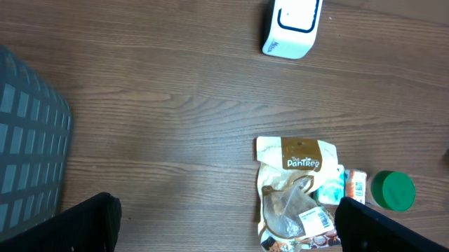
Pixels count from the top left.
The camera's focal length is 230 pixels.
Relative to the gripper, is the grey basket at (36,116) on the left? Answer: yes
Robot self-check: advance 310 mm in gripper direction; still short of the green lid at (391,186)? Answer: no
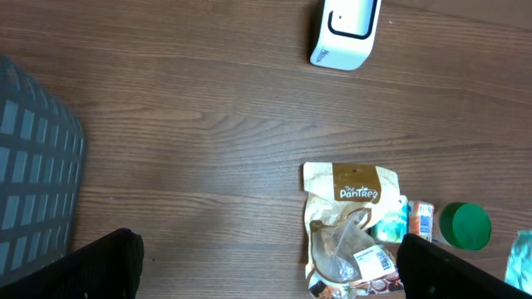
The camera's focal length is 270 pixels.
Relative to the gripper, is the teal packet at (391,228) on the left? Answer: no
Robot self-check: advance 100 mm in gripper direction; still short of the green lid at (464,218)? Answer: yes
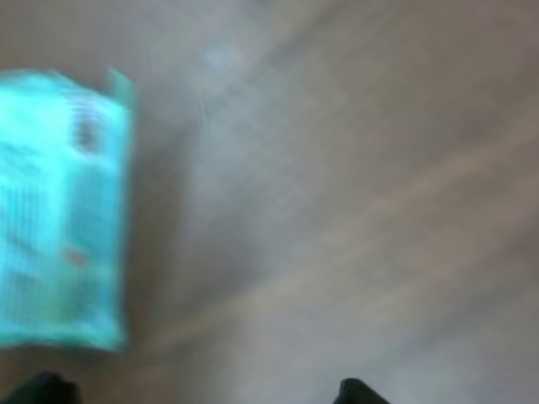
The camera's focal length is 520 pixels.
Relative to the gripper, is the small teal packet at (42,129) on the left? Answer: yes
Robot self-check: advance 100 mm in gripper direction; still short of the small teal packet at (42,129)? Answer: yes
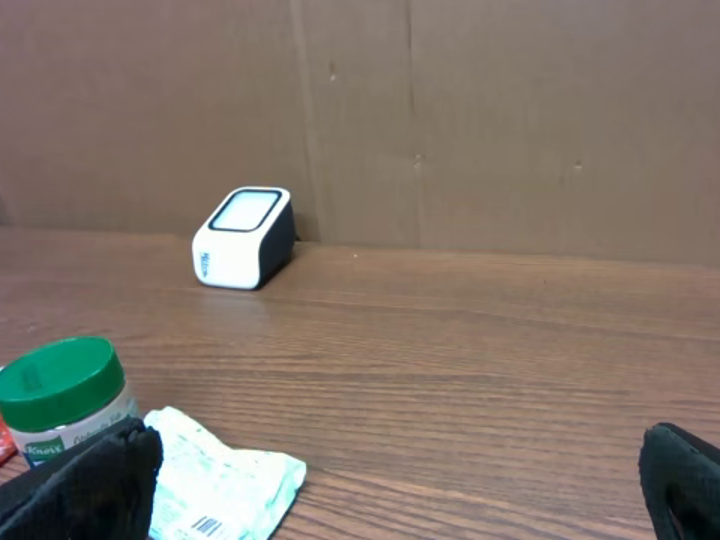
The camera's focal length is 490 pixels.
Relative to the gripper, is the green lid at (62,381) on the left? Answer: yes
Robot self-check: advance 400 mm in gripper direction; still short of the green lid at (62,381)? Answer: no
